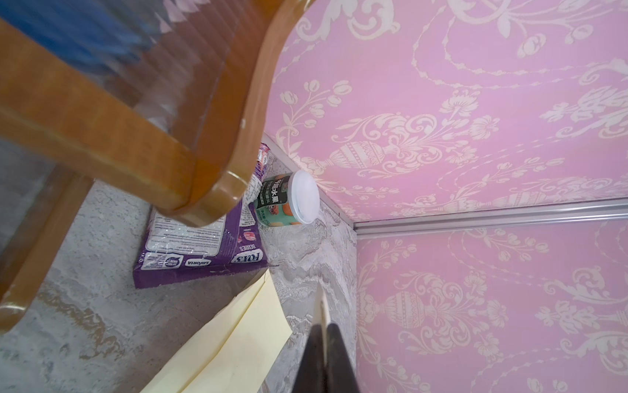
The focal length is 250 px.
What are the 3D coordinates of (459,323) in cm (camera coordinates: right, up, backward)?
(33.6, -27.3, -55.9)

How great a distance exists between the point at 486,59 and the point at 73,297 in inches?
16.57

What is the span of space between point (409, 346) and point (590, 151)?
0.504 meters

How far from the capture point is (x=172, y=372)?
224mm

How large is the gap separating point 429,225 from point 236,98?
2.175 feet

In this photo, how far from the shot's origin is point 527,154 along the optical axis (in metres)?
0.398

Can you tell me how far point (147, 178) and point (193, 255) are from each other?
18.0 cm

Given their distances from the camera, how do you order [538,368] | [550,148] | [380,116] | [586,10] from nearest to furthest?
[586,10] → [380,116] → [550,148] → [538,368]

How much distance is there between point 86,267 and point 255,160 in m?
0.181

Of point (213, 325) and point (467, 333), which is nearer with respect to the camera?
point (213, 325)

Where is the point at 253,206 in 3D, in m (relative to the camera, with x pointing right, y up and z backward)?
(-0.078, -0.012, -0.328)

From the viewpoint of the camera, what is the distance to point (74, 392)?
0.171 meters

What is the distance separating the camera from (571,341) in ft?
1.519

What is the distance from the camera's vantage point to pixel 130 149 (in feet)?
0.230

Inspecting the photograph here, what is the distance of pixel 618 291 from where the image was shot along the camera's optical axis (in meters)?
0.456

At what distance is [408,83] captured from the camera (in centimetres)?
30.5

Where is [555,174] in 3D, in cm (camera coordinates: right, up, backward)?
(44.8, 3.8, -43.8)

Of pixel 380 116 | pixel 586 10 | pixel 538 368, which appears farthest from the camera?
pixel 538 368

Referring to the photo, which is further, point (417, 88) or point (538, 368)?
point (538, 368)

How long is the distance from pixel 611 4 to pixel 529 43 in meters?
0.059

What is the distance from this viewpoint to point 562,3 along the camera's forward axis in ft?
0.705

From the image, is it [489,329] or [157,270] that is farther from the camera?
[489,329]
